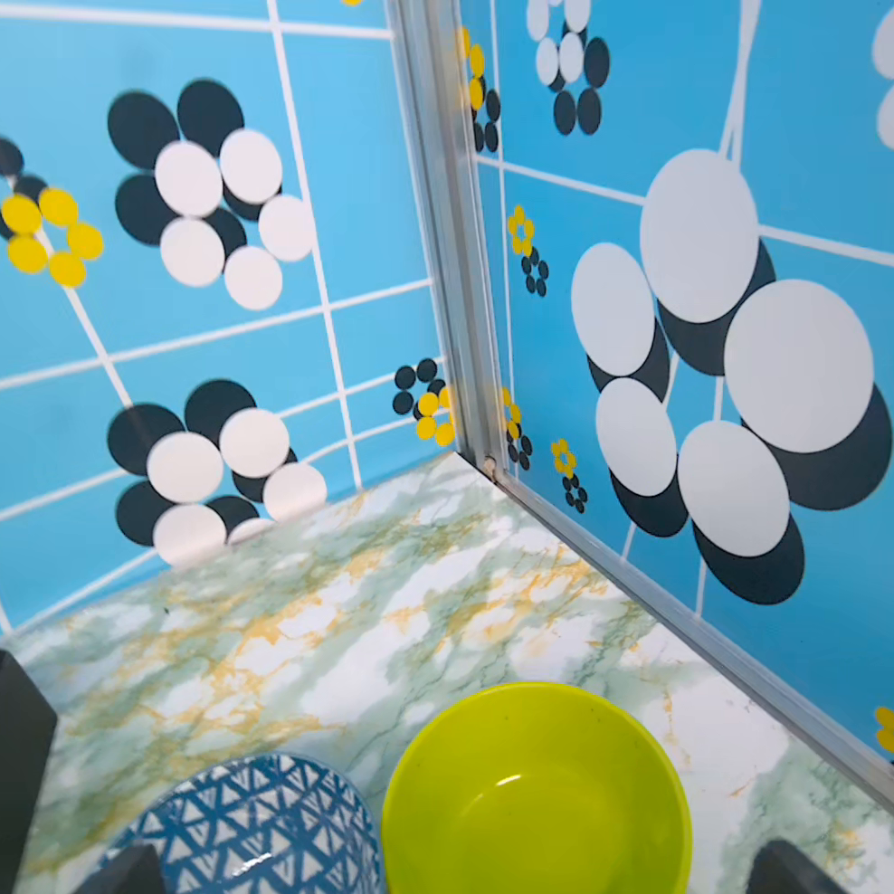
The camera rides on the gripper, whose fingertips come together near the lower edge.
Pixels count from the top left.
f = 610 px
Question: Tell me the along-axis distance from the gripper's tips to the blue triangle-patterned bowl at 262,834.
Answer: 0.125 m

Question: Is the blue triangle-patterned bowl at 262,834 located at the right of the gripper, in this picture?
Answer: no

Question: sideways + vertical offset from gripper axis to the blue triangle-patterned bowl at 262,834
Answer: left: 0.081 m; down: 0.149 m

